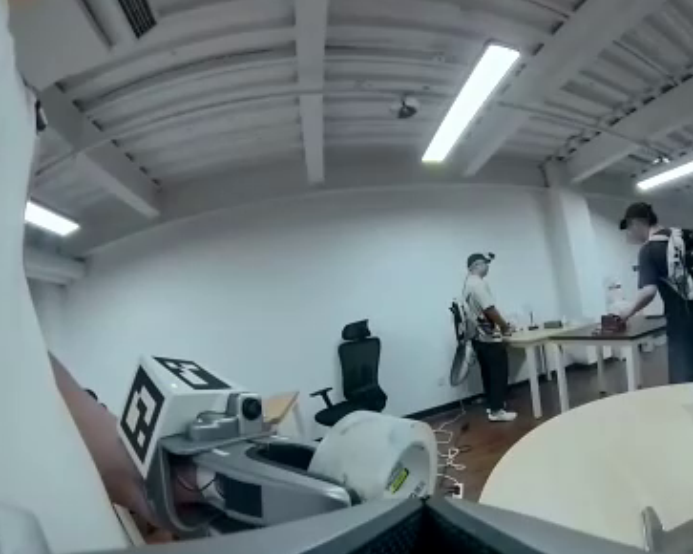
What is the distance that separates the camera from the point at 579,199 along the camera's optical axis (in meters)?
3.195

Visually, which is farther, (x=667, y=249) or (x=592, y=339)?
(x=592, y=339)

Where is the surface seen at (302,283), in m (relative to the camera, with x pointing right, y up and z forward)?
(-0.444, -0.061, 3.031)

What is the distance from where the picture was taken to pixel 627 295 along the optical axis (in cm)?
299.3

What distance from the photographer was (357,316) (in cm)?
297.4

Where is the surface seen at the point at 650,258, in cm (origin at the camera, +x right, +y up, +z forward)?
(167.6, 23.8, 111.3)

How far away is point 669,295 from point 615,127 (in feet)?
8.541

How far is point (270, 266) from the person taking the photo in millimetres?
3059

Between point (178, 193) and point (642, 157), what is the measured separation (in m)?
5.784

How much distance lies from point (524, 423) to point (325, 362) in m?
2.042

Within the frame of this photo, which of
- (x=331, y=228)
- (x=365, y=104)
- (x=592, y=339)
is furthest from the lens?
(x=331, y=228)

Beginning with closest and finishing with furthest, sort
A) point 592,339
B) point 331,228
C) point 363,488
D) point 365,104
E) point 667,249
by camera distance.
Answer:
point 363,488 → point 667,249 → point 592,339 → point 365,104 → point 331,228

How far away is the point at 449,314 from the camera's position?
3.012 m

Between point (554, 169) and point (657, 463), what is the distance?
417.6cm

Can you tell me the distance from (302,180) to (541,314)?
322.3 cm

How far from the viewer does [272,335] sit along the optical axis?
292.5cm

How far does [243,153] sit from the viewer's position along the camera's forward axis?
119.49 inches

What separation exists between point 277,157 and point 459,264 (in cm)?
227.9

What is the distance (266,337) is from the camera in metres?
2.921

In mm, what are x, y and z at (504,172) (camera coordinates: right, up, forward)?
(1926, 1444, 3397)

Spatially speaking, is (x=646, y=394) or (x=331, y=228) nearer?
(x=646, y=394)

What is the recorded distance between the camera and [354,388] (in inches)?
99.23

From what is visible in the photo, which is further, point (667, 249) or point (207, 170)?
point (207, 170)
